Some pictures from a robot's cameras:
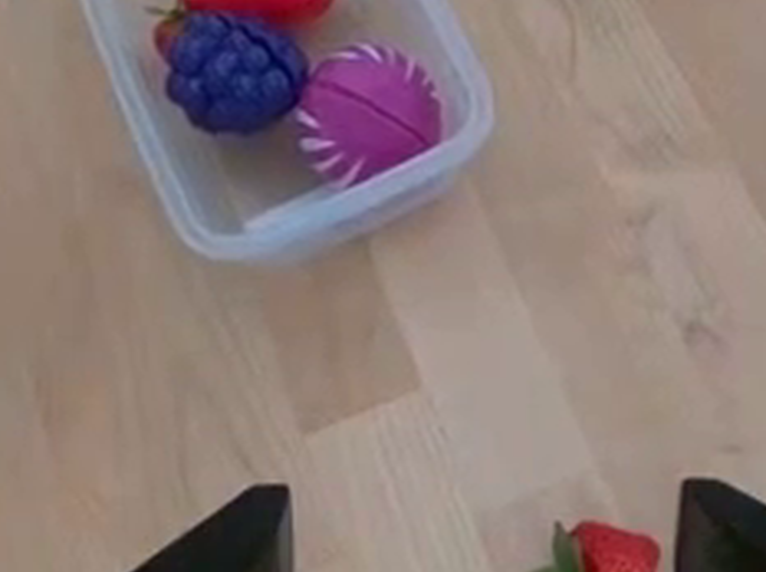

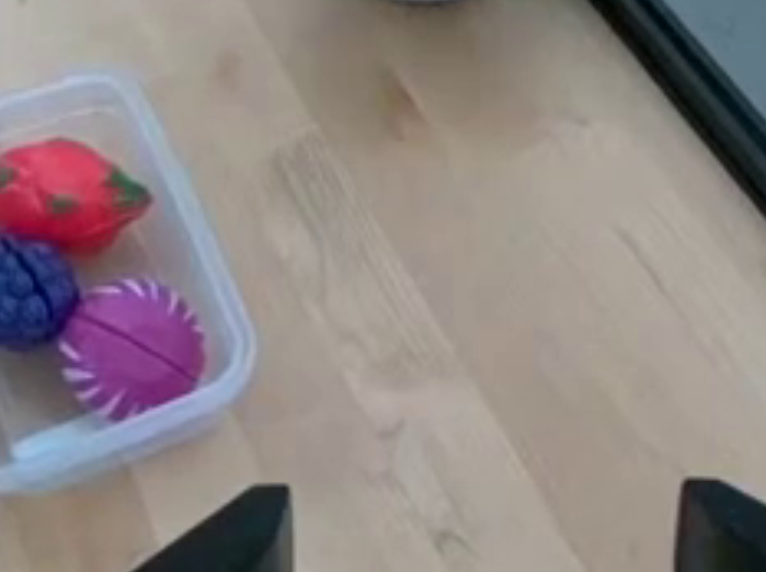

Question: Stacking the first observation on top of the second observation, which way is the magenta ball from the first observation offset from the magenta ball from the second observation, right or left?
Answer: right

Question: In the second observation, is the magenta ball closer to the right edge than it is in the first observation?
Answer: no

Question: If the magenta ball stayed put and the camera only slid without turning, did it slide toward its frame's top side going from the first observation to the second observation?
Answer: yes

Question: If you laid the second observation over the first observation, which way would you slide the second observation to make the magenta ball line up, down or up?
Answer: up

